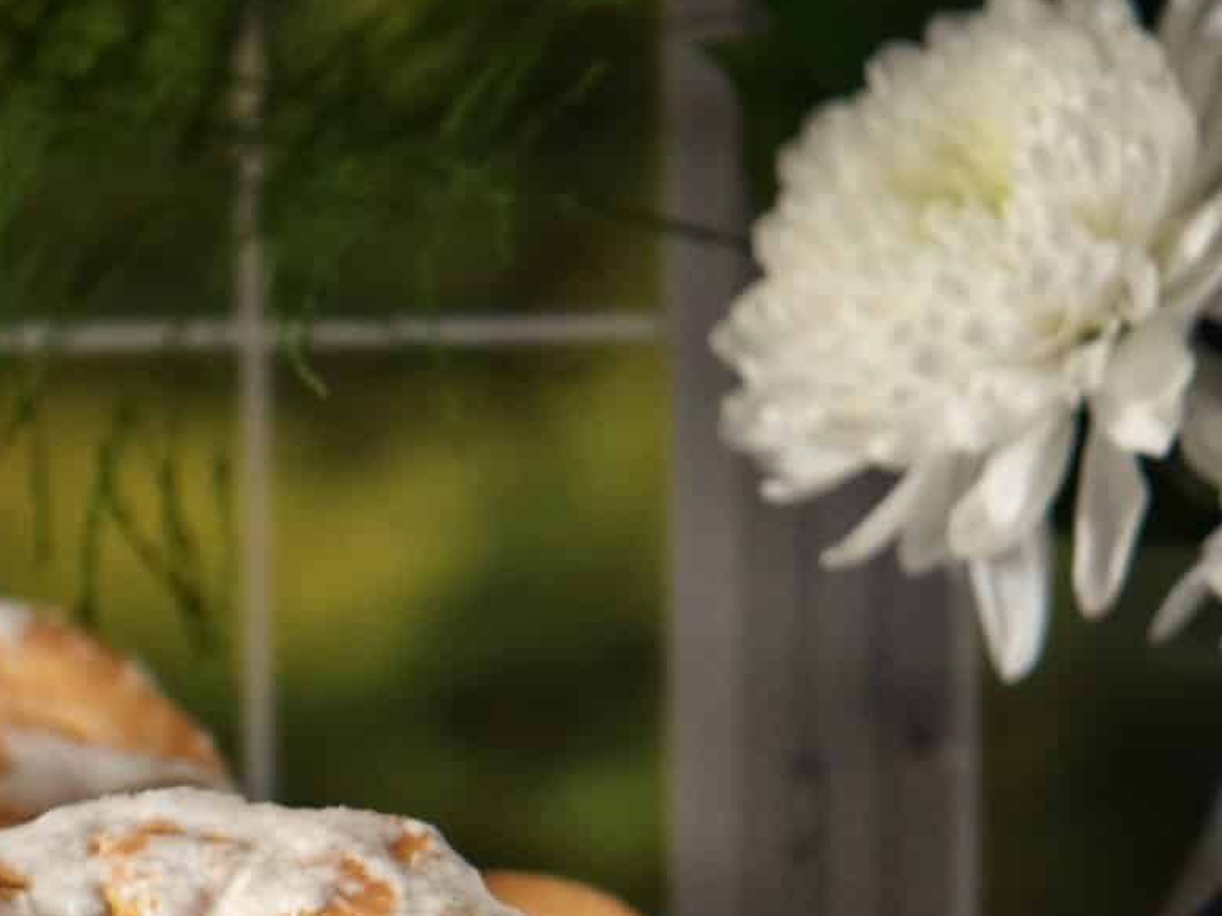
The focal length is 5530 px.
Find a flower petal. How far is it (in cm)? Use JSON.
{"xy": [1107, 522], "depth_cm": 72.3}
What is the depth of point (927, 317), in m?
0.720
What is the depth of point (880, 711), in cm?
99.6
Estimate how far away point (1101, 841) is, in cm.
101.2
